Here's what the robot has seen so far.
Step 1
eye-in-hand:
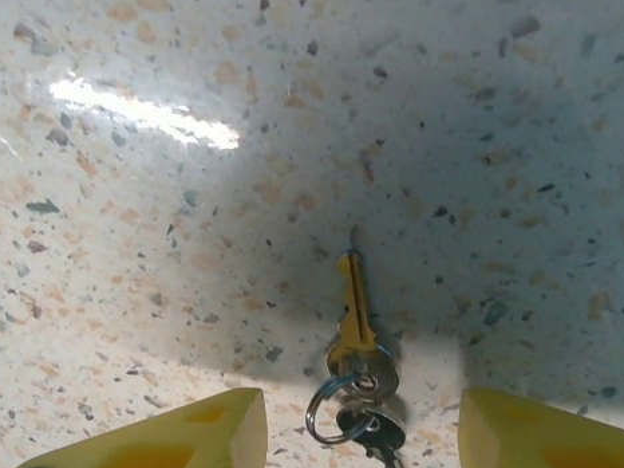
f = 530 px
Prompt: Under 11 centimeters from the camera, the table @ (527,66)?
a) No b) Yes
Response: b) Yes

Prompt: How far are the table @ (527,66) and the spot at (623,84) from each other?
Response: 1.3 centimeters.

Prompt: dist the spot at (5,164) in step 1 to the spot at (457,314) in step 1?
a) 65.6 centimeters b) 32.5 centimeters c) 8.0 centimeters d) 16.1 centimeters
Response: c) 8.0 centimeters

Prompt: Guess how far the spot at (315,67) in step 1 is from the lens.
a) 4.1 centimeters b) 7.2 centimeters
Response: b) 7.2 centimeters

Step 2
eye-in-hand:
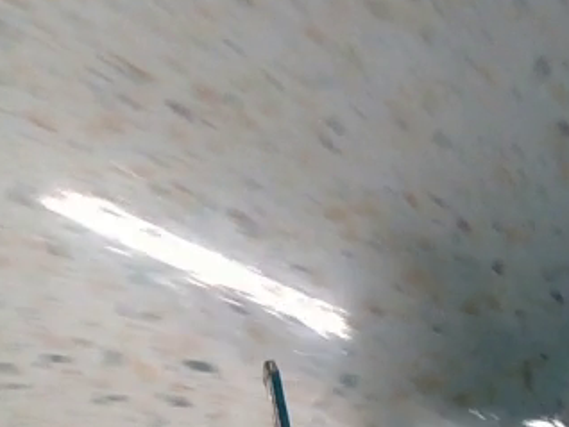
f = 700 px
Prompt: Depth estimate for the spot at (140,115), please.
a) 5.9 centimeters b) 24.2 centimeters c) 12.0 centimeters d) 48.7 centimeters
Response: c) 12.0 centimeters

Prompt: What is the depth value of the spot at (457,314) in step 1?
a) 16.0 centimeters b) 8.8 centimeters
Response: b) 8.8 centimeters

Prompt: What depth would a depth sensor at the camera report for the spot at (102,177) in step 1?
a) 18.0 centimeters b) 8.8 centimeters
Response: b) 8.8 centimeters

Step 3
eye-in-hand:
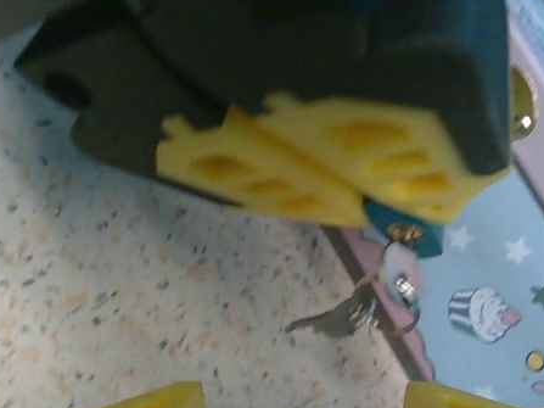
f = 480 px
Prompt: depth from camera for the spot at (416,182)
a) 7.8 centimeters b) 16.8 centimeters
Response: a) 7.8 centimeters

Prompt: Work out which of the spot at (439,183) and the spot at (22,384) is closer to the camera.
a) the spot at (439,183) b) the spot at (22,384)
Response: a) the spot at (439,183)

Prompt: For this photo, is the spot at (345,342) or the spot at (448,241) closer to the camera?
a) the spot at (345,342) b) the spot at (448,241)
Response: b) the spot at (448,241)

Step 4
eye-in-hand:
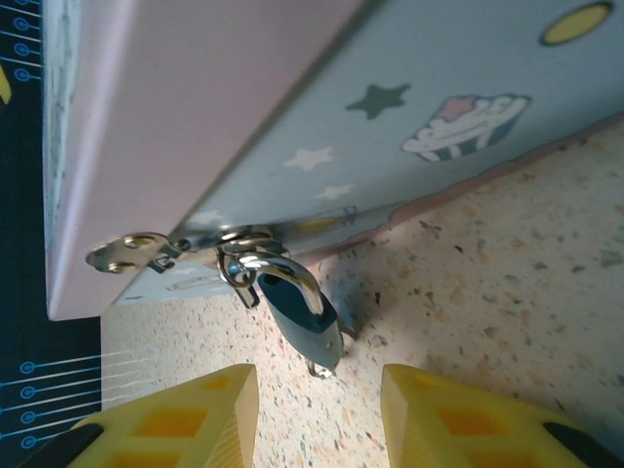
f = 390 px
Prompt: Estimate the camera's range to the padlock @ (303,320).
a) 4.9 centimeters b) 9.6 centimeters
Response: b) 9.6 centimeters

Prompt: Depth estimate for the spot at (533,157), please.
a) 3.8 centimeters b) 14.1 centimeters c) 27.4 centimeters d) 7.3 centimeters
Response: d) 7.3 centimeters

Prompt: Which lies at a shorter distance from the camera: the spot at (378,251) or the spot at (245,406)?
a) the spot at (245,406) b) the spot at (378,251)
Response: a) the spot at (245,406)

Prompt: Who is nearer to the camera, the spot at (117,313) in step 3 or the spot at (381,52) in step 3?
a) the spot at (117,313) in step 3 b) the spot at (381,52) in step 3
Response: b) the spot at (381,52) in step 3

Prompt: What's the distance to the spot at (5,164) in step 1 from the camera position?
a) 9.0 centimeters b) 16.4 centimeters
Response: a) 9.0 centimeters

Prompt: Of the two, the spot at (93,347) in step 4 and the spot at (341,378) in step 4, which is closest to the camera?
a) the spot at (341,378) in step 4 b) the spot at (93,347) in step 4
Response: a) the spot at (341,378) in step 4

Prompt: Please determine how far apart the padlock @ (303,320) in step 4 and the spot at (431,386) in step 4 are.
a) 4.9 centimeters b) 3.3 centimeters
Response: b) 3.3 centimeters

